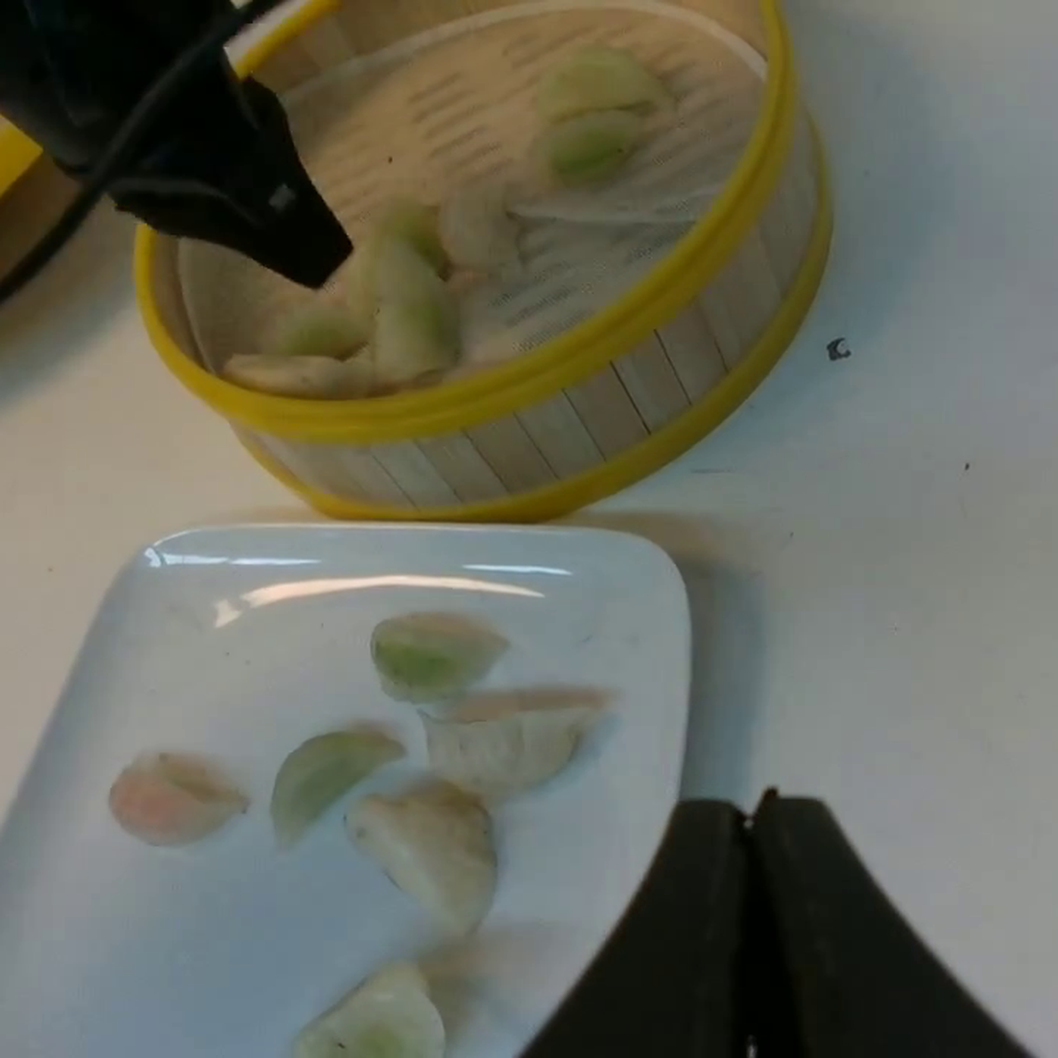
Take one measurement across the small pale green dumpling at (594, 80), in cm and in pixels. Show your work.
Actual size ≈ 4.6 cm
Edges: (538, 88), (652, 73)
Size in pixels = √((652 − 538)² + (88 − 73)²) = 115 px
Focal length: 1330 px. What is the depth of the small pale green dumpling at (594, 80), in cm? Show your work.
Distance from the camera = focal length × actual size ÷ size in pixels = 1330 × 4.6 ÷ 115 = 53.2 cm
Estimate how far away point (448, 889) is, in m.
0.389
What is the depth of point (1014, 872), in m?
0.360
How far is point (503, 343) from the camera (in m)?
0.470
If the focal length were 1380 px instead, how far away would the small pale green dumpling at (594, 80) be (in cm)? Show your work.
Distance from the camera = focal length × actual size ÷ size in pixels = 1380 × 4.6 ÷ 115 = 55.2 cm
